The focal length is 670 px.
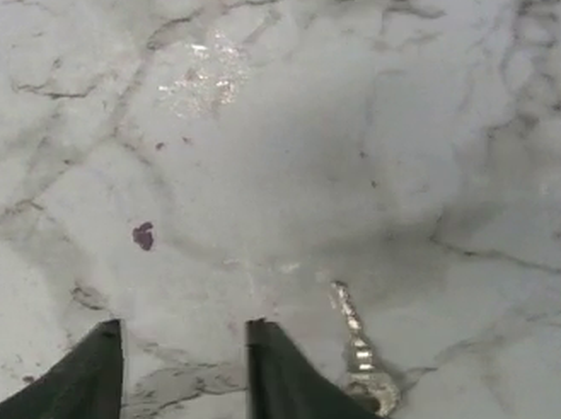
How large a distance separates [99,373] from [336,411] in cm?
4.5

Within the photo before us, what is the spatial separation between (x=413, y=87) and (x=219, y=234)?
0.234 ft

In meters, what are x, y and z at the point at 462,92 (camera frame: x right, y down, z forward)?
(0.047, -0.030, 0.180)

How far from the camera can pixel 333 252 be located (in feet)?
0.65

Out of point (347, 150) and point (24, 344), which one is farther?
point (24, 344)

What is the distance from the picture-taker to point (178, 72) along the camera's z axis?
197mm

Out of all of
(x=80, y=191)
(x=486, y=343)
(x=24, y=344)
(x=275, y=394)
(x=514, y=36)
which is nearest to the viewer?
(x=275, y=394)

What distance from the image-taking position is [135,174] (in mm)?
209

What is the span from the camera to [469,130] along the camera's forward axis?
0.597 feet

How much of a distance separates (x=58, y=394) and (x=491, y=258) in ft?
0.43

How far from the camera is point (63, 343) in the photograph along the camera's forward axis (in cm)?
23.2

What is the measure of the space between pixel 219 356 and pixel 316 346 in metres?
0.03

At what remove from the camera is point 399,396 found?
0.21 m

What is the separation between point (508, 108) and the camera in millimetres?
179

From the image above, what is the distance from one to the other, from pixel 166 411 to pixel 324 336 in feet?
0.22

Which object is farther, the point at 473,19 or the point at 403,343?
the point at 403,343

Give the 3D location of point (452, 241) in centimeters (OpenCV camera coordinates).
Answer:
(4.7, 0.9, 19.0)

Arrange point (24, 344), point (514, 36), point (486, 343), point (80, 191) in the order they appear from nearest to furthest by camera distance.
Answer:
point (514, 36)
point (486, 343)
point (80, 191)
point (24, 344)

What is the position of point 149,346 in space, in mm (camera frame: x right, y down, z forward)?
(-45, 47, 224)

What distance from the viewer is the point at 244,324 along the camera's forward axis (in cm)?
21.3

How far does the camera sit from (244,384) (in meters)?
0.22

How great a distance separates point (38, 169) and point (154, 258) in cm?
4.9
